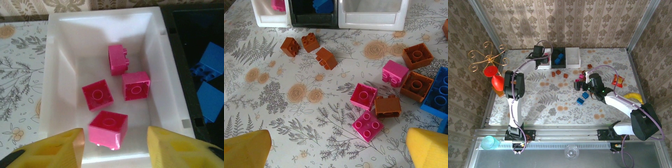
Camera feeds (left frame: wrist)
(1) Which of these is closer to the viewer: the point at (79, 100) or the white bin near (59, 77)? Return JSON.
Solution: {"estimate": "white bin near (59, 77)"}
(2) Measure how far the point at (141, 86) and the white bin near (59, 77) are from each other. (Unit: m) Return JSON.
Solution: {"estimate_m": 0.097}
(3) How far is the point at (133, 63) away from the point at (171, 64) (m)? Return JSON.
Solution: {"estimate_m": 0.085}
